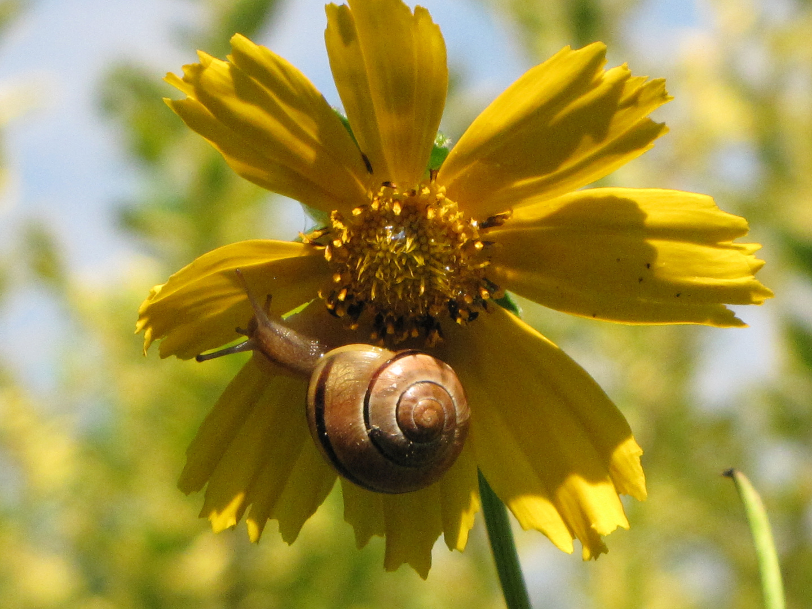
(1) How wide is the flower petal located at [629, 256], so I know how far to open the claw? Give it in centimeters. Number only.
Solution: 1.3
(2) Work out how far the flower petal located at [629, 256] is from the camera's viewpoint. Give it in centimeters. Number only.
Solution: 12.2
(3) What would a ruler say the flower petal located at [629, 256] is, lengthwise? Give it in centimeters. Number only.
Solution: 2.6
